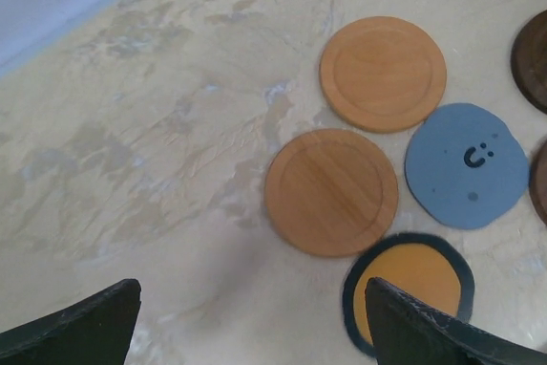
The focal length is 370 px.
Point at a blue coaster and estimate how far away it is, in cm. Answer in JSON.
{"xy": [468, 171], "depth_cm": 25.5}
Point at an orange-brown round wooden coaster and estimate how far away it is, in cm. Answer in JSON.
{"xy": [331, 190], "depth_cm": 25.3}
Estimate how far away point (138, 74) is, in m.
0.279
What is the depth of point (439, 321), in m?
0.097
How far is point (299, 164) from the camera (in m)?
0.258
